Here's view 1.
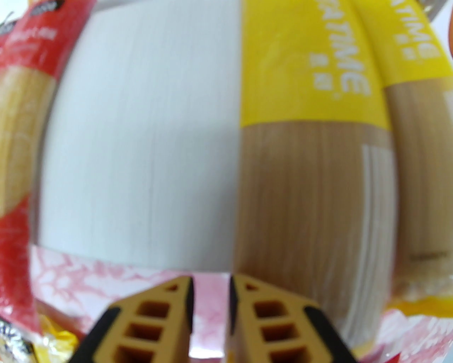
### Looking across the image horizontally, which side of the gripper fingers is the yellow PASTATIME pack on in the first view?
right

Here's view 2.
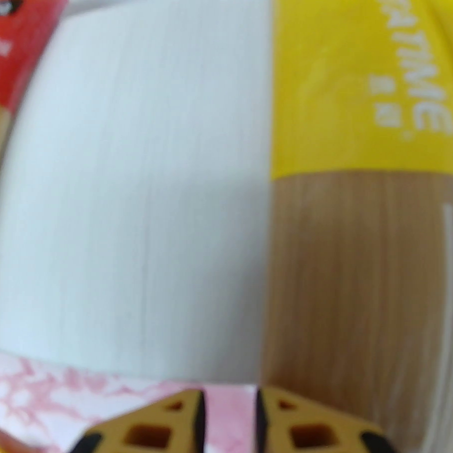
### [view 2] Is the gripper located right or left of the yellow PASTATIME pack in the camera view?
left

